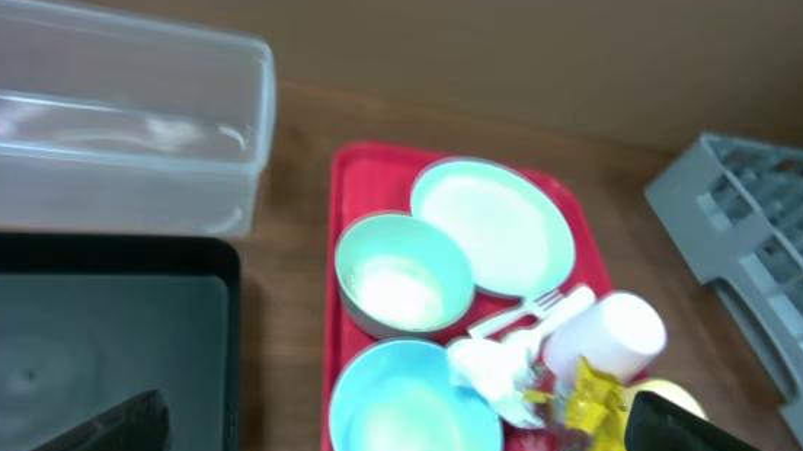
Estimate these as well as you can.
How far laterally do the gripper fingers have to travel to be aligned with the white cup at (616, 333)?
A. right: 0.168 meters B. left: 0.168 meters
Answer: A.
camera to the white cup at (616, 333) distance pls
A. 0.212 meters B. 0.121 meters C. 0.369 meters
Answer: C.
